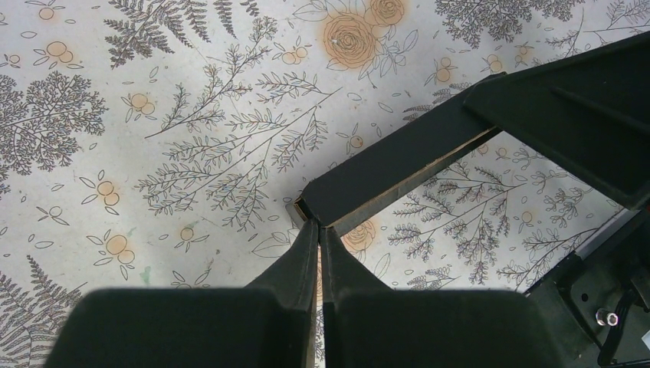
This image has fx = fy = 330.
Depth of the surface at 555,251 from the viewer (centimeters)? Round it. Number only. 26
The surface at 250,237 is how far from the camera (centimeters)? Round it. Number only. 22
From the camera's point of view, is the surface at 348,245 more than 10 centimeters away? True or false? true
For this image, determine the depth of the surface at 438,193. I need it in centimeters. Round it. Number only. 25
depth check: the surface at 423,146 beyond the surface at 589,45? True or false? false
How far is the surface at 520,114 from where the picture was taken (centimeters)? Round it. Number only. 14
